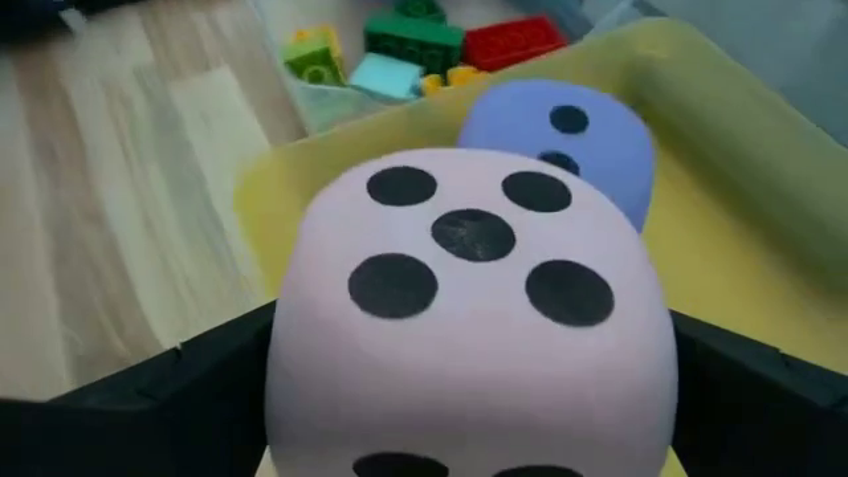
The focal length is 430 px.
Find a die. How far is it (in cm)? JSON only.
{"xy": [472, 359], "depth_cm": 6.2}
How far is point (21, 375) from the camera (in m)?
0.205
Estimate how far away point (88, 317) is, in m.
0.219
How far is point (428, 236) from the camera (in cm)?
7.4
